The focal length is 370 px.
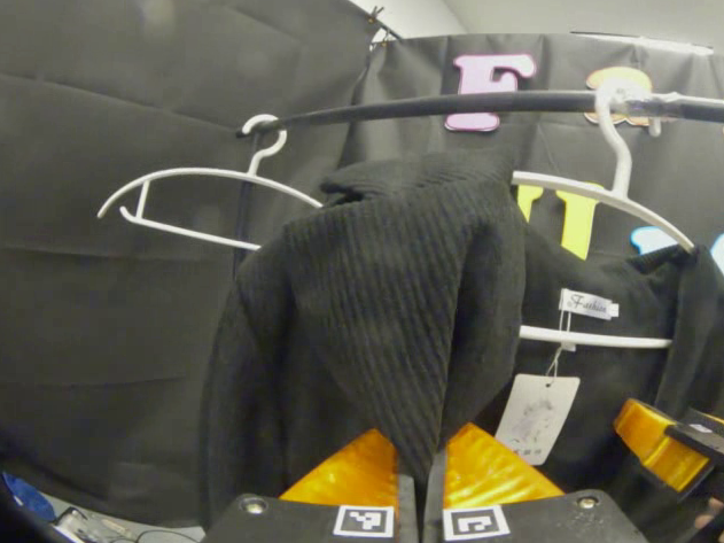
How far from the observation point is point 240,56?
34.62 inches

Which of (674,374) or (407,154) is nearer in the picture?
(674,374)

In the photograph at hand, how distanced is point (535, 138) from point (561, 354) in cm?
94.2

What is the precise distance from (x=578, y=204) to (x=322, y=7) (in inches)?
47.07

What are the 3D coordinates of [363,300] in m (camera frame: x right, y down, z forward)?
(0.000, 0.011, 0.124)

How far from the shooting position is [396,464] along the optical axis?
101 millimetres

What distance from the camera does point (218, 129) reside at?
2.939 feet

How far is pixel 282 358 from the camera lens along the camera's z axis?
0.616 ft

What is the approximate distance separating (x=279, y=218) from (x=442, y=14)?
2.488 meters

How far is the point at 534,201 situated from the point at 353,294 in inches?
36.84

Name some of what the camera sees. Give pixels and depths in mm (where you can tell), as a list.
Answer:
- bare white hanger [192, 196]
- dark bar [559, 102]: 212 mm
- paper tag [536, 417]: 232 mm
- black ribbed knit garment [386, 317]: 120 mm

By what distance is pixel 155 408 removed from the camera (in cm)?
84.7

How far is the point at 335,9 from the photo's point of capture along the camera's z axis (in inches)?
41.91

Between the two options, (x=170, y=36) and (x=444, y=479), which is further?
(x=170, y=36)

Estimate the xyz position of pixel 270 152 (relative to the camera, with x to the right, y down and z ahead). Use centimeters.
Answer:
(-13.8, -19.0, 49.3)

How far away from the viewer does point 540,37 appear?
2.934 feet

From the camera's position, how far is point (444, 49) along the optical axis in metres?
1.092

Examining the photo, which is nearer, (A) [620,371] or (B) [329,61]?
(A) [620,371]
